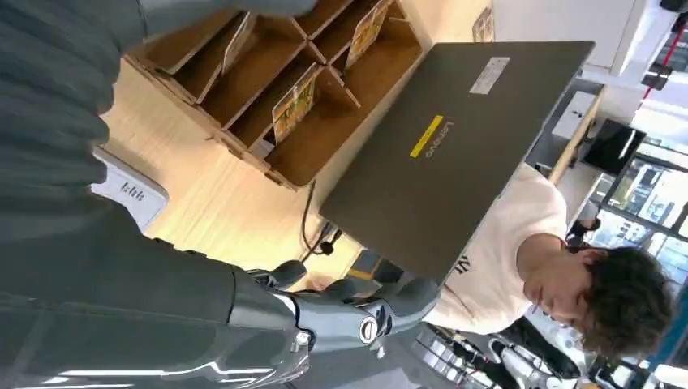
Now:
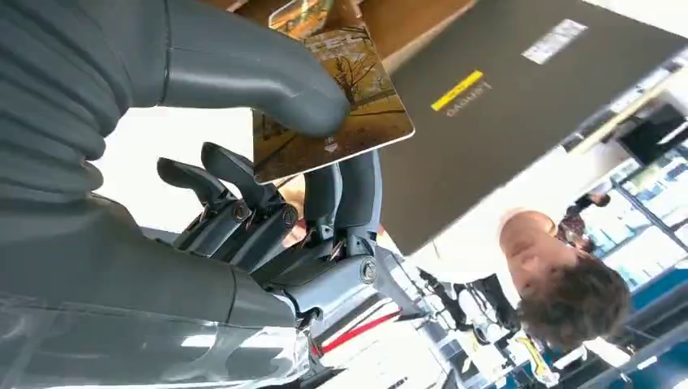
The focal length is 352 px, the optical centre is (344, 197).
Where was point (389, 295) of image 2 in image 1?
[430, 385]
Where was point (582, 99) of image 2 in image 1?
[532, 107]
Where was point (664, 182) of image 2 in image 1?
[641, 191]
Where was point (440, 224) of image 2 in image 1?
[456, 246]
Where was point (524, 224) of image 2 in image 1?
[534, 247]
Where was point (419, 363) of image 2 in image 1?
out of view
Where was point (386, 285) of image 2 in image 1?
[423, 376]
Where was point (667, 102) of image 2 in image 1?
[606, 118]
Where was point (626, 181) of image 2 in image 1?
[608, 199]
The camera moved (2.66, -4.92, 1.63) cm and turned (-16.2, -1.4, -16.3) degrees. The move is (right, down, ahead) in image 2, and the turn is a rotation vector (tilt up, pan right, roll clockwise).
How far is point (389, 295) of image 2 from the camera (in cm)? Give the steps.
Match in image 1: (430, 385)
Lens distortion: small
Corrected for the turn = (430, 385) rotated by (16.2, 1.4, 16.3) degrees = (392, 288)
Disparity in y = 288 - 295 = -7 px, too small to triangulate
Estimated depth ≈ 370.9 cm
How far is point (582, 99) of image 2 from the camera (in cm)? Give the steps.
Match in image 1: (532, 107)
Lens distortion: small
Corrected for the turn = (532, 107) rotated by (16.2, 1.4, 16.3) degrees = (597, 57)
Disparity in y = 57 - 99 = -42 px
Pixels from centre = 57 - 197 = -140 px
Depth = (focal length · move down - pixels from centre · move ahead) / disparity = (352 · (-4.92) - (-140) · 1.63) / (-42) = (-1731.84 - (-228.2)) / (-42) = -1503.64 / (-42) = 35.8 cm
